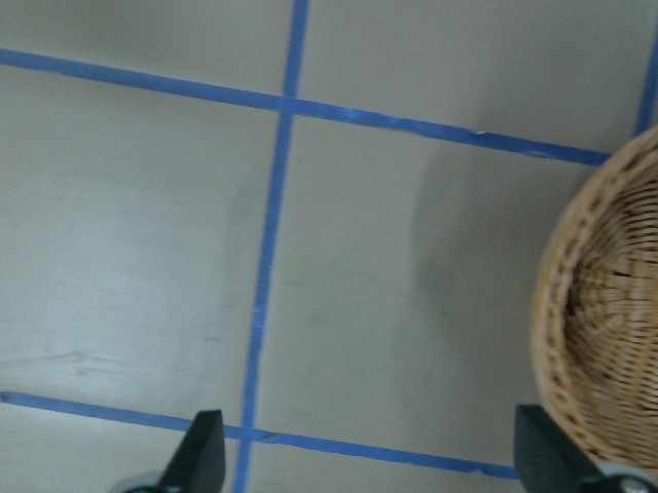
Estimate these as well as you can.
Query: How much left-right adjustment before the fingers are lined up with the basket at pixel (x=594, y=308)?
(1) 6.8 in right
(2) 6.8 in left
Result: 1
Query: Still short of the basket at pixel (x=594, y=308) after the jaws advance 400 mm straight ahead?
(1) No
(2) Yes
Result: 1
